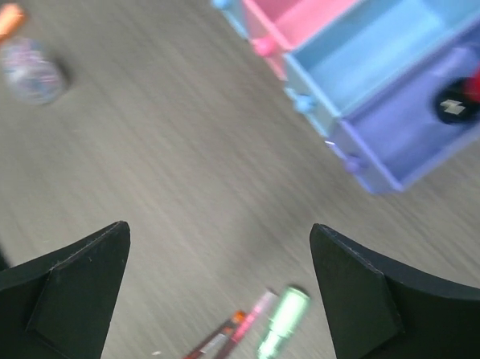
Q1. Are the gripper fingertips closer than 10 centimetres to the purple box at (400, 136)?
A1. No.

